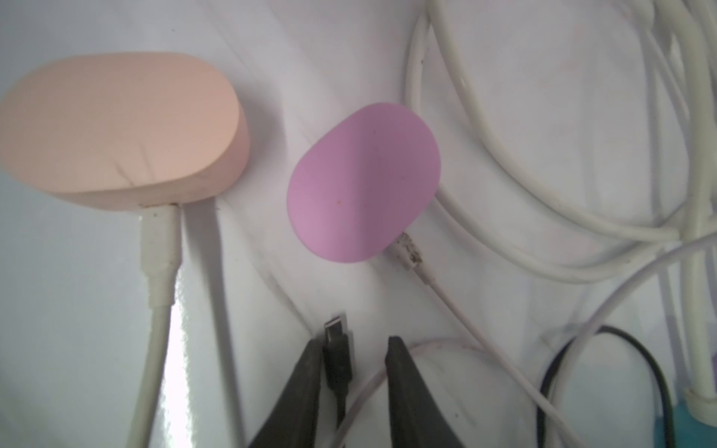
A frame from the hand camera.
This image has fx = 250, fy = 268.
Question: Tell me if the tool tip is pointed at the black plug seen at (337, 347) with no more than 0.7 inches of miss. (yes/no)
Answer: Yes

